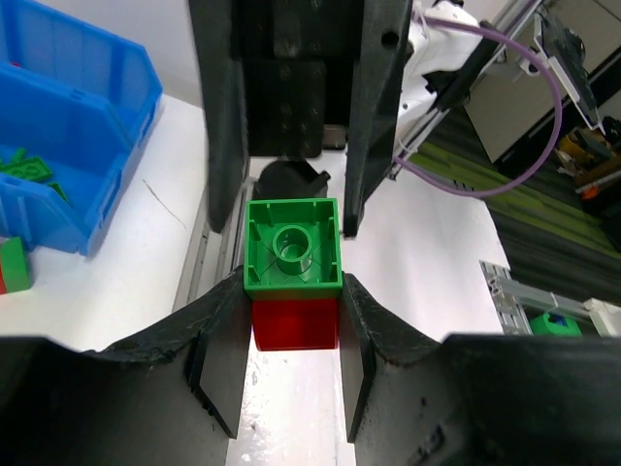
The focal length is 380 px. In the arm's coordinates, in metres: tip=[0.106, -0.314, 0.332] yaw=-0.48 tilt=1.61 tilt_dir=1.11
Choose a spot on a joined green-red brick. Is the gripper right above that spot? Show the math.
Joined green-red brick: at (291, 250)
Where the gripper would land: (295, 279)
Offset right in the image ≈ -0.007 m
Offset up in the image ≈ 0.001 m
Image right, in the arm's axes = (cos(yaw), sin(yaw)) = (cos(-0.48), sin(-0.48)) = (0.887, -0.462)
Image up, in the arm's axes = (-sin(yaw), cos(yaw)) = (0.462, 0.887)
Move = offset right × image right + offset up × image up = -0.007 × (0.887, -0.462) + 0.001 × (0.462, 0.887) = (-0.006, 0.004) m
Goal = tip + move = (0.106, -0.314) + (-0.006, 0.004) = (0.100, -0.310) m
Length of the move = √((-0.006)² + 0.004²) = 0.007 m
Lined up (within 0.02 m)? 0.007 < 0.02, so yes
